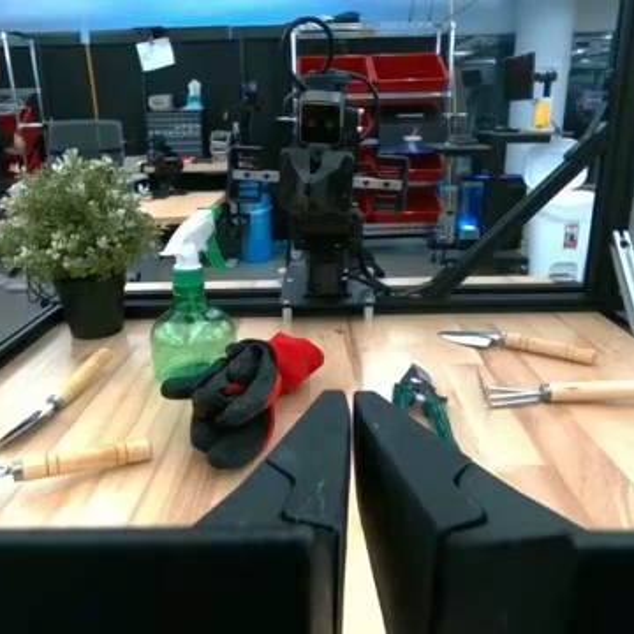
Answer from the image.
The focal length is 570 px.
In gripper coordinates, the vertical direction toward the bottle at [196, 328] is down.
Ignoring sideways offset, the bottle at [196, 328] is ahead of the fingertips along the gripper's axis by 0.39 meters.
